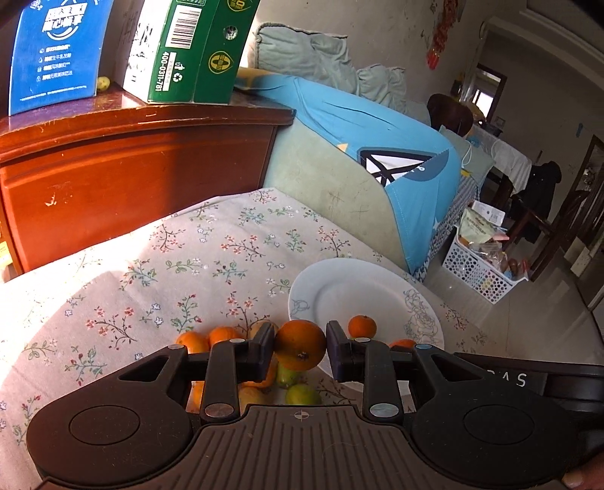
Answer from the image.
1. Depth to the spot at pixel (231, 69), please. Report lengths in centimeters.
28.9 centimeters.
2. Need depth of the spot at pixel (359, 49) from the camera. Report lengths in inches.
38.8 inches.
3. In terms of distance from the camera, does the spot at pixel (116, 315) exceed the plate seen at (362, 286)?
No.
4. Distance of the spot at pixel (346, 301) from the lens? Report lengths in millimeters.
345 millimeters.
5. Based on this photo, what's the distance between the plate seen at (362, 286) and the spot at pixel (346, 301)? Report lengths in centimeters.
4.3 centimeters.
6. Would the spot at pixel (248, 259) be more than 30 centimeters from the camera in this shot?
Yes.
